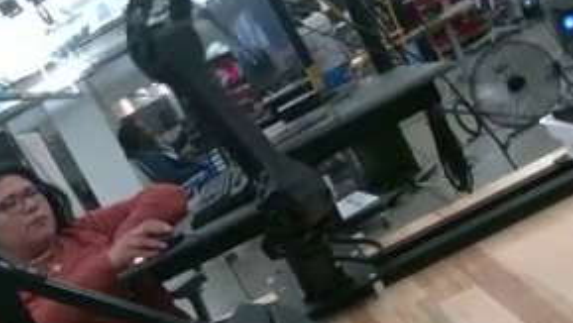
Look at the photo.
1. What's the distance to pixel <197, 230> from the camera position?
1.25 m.
2. Find the distance between pixel <312, 222> and the camera.
0.75 m.
3. What is the direct line distance between pixel <197, 230> and pixel <312, 222>?
0.54 m.
4. When you look at this photo, can you tell me which of the two, pixel <68, 155> or pixel <236, 228>, is positioned farther away from the camera that took it?
Pixel <68, 155>.
